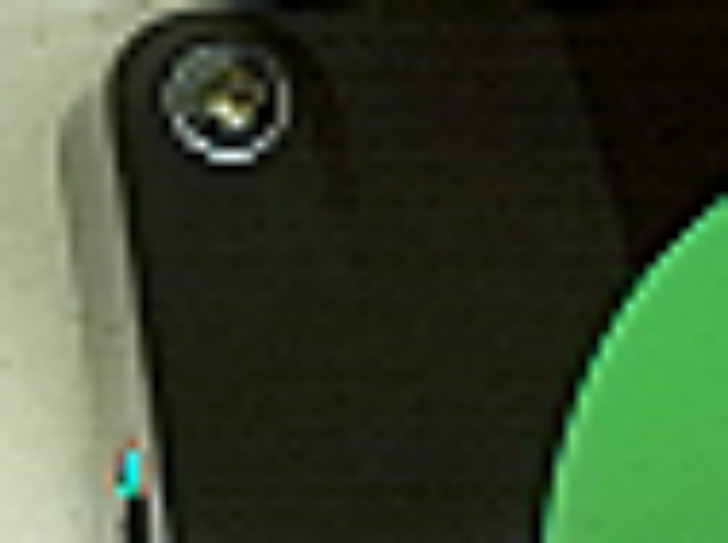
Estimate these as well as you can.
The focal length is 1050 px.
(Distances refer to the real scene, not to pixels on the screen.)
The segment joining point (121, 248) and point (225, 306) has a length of 5.2 centimeters.
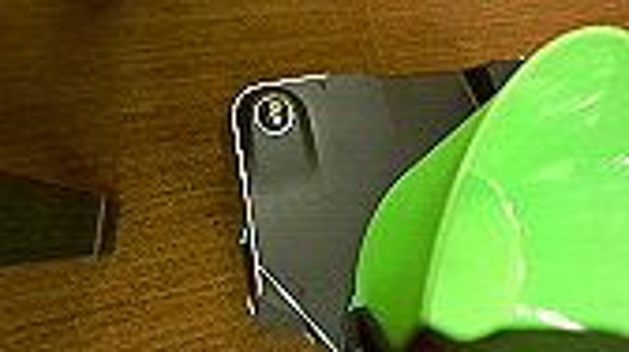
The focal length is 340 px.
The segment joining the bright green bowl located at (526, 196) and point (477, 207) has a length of 2.6 centimeters.
